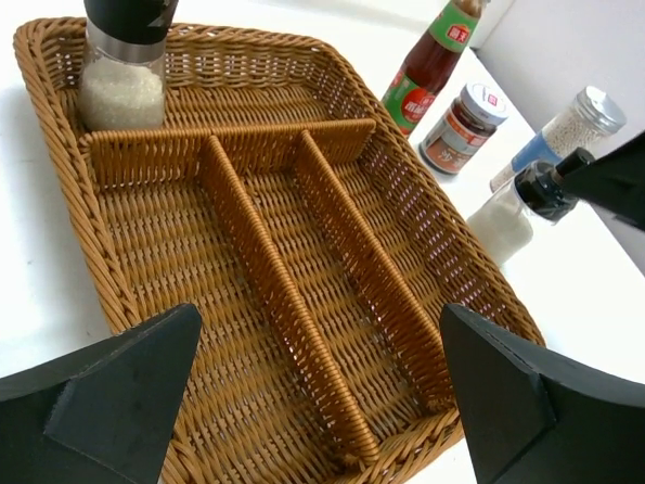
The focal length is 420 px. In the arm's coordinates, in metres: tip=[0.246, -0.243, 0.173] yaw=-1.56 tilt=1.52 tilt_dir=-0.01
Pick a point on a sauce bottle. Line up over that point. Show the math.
Sauce bottle: at (429, 64)
Where the gripper would land: (224, 426)
Error right in the image ~ 0.131 m
Error up in the image ~ 0.342 m
Image right, in the arm's axes = (cos(yaw), sin(yaw)) = (cos(-1.56), sin(-1.56)) = (0.011, -1.000)
Image up, in the arm's axes = (-sin(yaw), cos(yaw)) = (1.000, 0.011)
Move = error right * image right + error up * image up = 0.131 * (0.011, -1.000) + 0.342 * (1.000, 0.011) = (0.343, -0.127) m
New position = tip + move = (0.246, -0.243) + (0.343, -0.127) = (0.589, -0.370) m
Distance to move = sqrt(0.343**2 + (-0.127)**2) = 0.366 m
Lined up to begin with (within 0.02 m)? 0.366 >= 0.02, so no
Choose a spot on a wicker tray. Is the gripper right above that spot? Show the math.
Wicker tray: at (280, 208)
Where the gripper would land: (224, 426)
Error right in the image ~ 0.019 m
Error up in the image ~ 0.187 m
Image right, in the arm's axes = (cos(yaw), sin(yaw)) = (cos(-1.56), sin(-1.56)) = (0.011, -1.000)
Image up, in the arm's axes = (-sin(yaw), cos(yaw)) = (1.000, 0.011)
Move = error right * image right + error up * image up = 0.019 * (0.011, -1.000) + 0.187 * (1.000, 0.011) = (0.187, -0.017) m
New position = tip + move = (0.246, -0.243) + (0.187, -0.017) = (0.433, -0.260) m
Distance to move = sqrt(0.187**2 + (-0.017)**2) = 0.188 m
Lined up (within 0.02 m)? 0.188 >= 0.02, so no
